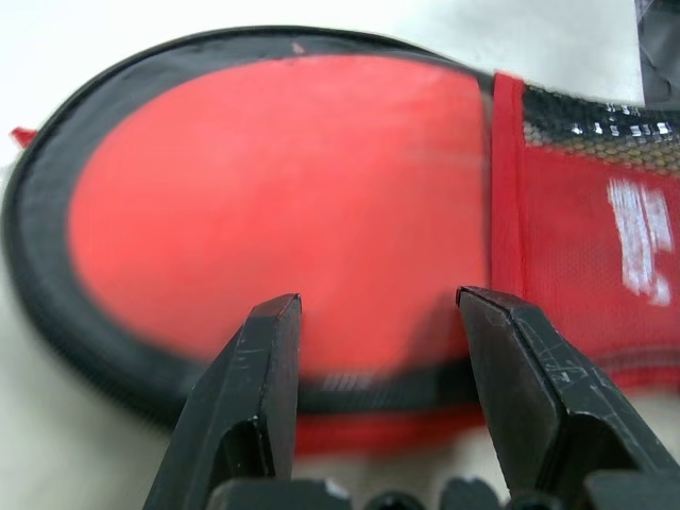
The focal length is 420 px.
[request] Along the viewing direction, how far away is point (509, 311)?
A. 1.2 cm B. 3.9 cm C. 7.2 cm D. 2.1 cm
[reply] C.
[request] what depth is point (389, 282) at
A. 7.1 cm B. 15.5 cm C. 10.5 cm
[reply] C.
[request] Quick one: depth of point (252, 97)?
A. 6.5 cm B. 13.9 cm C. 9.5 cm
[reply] B.
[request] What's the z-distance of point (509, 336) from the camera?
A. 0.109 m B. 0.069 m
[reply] B.
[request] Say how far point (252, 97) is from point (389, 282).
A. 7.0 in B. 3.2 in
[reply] B.
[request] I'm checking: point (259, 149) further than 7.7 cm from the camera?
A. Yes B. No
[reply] A.
